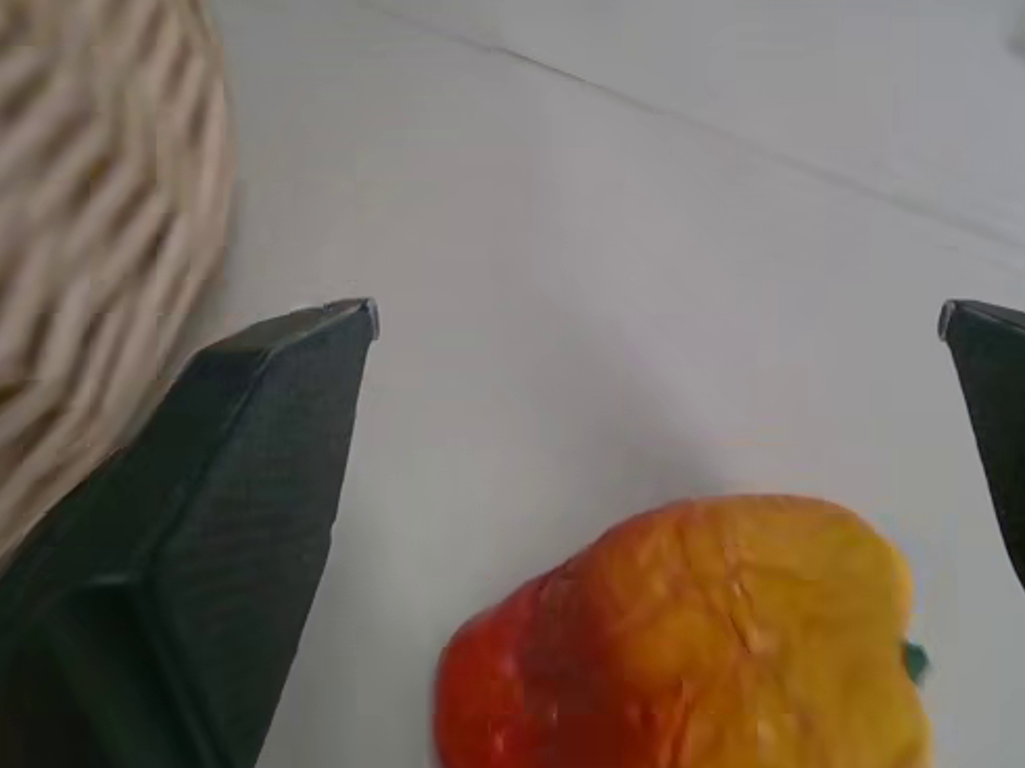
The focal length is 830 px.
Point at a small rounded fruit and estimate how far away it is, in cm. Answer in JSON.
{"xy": [687, 643], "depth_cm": 10.6}
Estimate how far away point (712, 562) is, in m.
0.114
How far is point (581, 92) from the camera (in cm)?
22.9
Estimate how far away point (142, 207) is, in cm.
12.4
